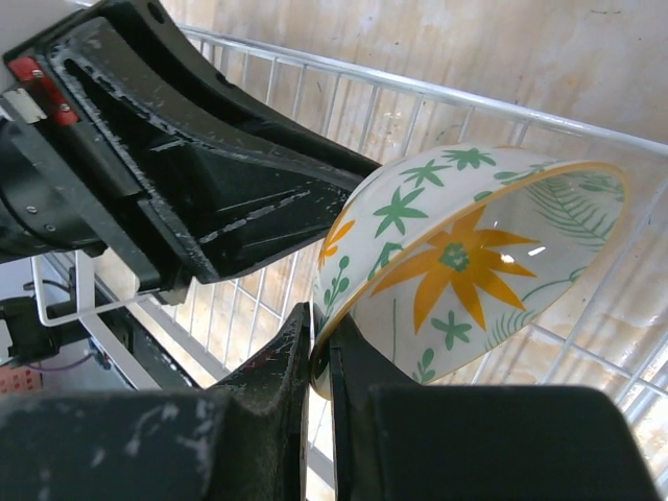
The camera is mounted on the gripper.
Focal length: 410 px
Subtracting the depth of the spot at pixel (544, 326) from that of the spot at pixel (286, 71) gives 0.080 meters.
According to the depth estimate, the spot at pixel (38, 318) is 0.547 meters from the camera.
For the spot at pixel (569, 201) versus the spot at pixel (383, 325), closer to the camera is the spot at pixel (569, 201).
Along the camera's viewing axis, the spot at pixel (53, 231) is 0.156 meters out.
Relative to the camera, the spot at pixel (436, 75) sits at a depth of 0.235 meters.
